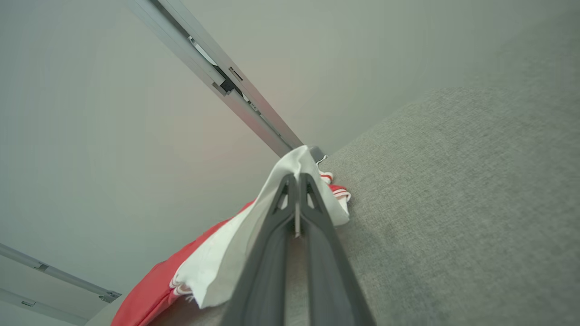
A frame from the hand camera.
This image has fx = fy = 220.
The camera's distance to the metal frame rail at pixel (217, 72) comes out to 45.2cm.
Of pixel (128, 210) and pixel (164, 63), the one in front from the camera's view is pixel (164, 63).
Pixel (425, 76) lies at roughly 46.8cm from the camera.
